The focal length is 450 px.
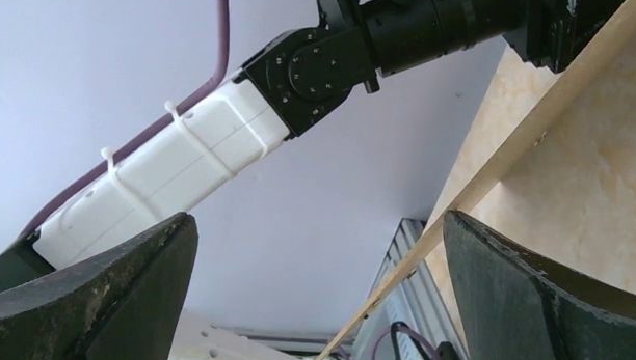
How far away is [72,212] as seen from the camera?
29.4 centimetres

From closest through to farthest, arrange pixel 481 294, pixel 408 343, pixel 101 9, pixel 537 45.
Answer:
pixel 481 294, pixel 537 45, pixel 101 9, pixel 408 343

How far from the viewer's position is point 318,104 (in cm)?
30.1

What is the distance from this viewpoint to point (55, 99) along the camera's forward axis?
0.533 m

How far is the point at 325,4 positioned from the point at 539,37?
0.502ft

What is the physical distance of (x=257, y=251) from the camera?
27.73 inches

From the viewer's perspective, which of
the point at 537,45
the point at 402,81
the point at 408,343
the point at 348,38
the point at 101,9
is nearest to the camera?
the point at 348,38

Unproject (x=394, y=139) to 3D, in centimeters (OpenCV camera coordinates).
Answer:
(10.6, -5.6, 61.6)

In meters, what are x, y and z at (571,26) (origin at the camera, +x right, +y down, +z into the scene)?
(0.169, -0.103, 0.288)

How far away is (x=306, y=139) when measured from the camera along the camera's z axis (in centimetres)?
60.0

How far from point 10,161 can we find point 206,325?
37.6 cm

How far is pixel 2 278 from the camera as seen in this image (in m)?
0.286

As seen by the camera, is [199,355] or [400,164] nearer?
[199,355]

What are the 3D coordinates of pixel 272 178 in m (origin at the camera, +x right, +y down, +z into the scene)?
(-0.062, -0.002, 0.632)

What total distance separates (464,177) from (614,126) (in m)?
0.215

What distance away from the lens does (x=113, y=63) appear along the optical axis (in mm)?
517

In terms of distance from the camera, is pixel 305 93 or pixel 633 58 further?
pixel 633 58

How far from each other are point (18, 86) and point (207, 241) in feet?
1.027

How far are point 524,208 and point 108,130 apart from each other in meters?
0.487

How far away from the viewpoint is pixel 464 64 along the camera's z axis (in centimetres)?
56.0

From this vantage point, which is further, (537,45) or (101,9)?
(101,9)

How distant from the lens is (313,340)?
0.832 metres

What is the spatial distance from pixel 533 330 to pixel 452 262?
0.055 metres
